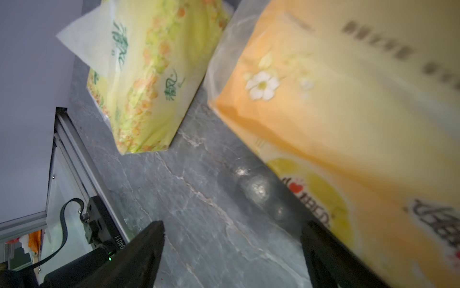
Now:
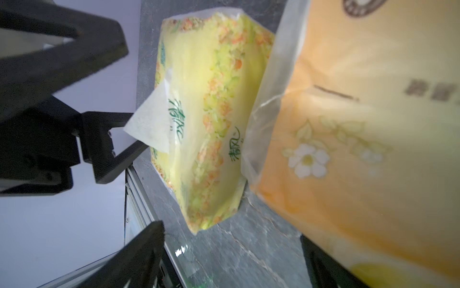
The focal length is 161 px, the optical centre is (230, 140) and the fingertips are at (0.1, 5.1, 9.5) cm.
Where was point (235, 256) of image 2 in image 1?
[183, 198]
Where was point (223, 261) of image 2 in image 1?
[171, 205]
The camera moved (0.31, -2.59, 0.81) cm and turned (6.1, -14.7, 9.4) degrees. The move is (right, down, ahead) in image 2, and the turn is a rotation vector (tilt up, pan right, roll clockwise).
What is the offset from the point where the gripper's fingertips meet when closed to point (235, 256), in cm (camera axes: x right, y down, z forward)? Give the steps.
Match in image 1: (183, 198)
Lens distortion: small, but non-square pixels can throw off triangulation
Depth ≈ 14.5 cm
Right of the camera ≈ 0.4 cm
Down from the camera ≈ 9.7 cm
From the fingertips = (right, down, depth) - fingertips = (0.4, 9.7, 14.5) - (0.1, 5.1, 9.5) = (0.3, 4.6, 5.0) cm
Would closing now pinch that exact spot? no
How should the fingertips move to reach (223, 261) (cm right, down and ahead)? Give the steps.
Match in image 1: (171, 205)
Lens distortion: small, but non-square pixels can throw off triangulation
Depth ≈ 15.7 cm
Right of the camera ≈ -0.7 cm
Down from the camera ≈ 10.9 cm
From the fingertips = (right, down, depth) - fingertips = (-0.7, 10.9, 15.7) - (0.1, 5.1, 9.5) = (-0.8, 5.8, 6.2) cm
Would closing now pinch that exact spot? no
